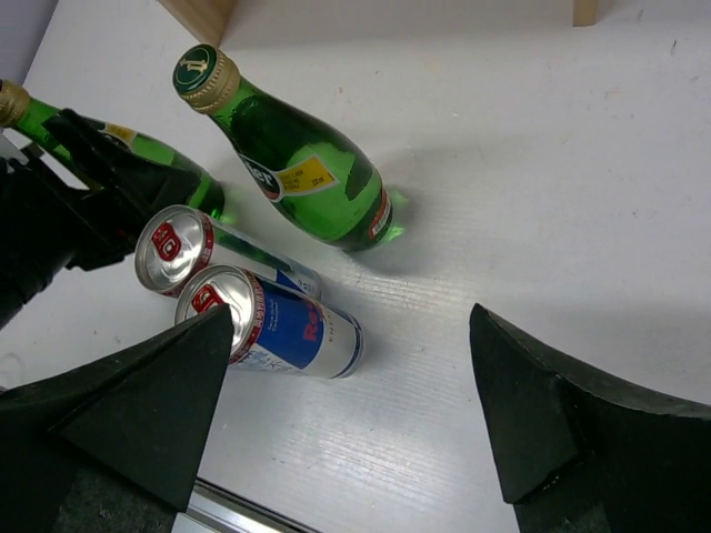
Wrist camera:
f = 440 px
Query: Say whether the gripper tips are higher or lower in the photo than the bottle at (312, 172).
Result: lower
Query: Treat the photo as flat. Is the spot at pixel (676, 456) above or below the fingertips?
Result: below
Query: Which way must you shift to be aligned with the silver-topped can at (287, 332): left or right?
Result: left
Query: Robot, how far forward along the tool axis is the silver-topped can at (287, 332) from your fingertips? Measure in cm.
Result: 3.9
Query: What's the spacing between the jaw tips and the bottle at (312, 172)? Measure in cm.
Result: 12.1
